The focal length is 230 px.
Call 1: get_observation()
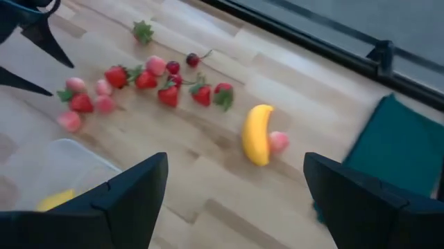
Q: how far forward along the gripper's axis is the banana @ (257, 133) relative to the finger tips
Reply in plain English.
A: Along the gripper's pointing direction, the banana @ (257, 133) lies ahead of the fingertips by 20.0 cm.
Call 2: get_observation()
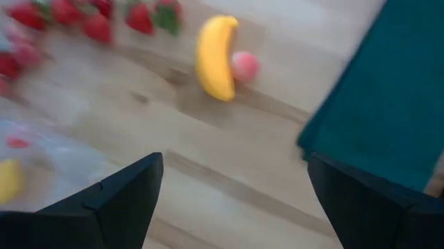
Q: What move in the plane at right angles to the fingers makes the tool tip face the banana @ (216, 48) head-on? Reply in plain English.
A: Relative to where the gripper currently aims, the banana @ (216, 48) lies 1.6 cm to the left and 4.7 cm up.
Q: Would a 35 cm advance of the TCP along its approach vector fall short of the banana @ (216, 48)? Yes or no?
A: no
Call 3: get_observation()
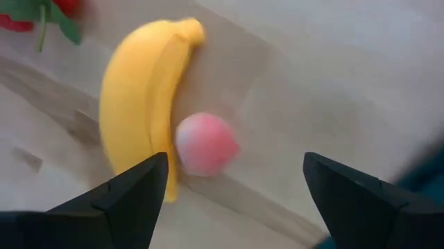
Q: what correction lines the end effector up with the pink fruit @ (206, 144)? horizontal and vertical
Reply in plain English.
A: Aligning the claw with the pink fruit @ (206, 144) in the tool frame takes 1.7 cm to the left and 0.9 cm up.
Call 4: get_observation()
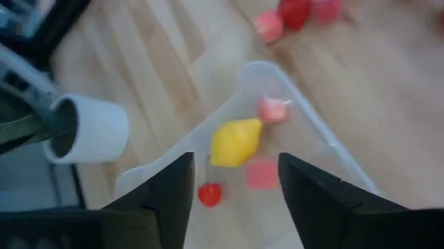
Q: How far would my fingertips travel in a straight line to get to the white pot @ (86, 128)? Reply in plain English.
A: The Euclidean distance from the gripper fingertips to the white pot @ (86, 128) is 25.2 cm.
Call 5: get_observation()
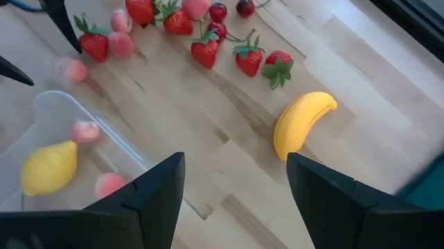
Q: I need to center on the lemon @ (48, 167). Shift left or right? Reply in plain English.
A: Relative to my fingers, the lemon @ (48, 167) is on my left.
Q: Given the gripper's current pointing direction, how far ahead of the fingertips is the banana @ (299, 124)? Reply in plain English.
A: Measured along the approach axis, the fingertips are short of the banana @ (299, 124) by 13.2 cm.
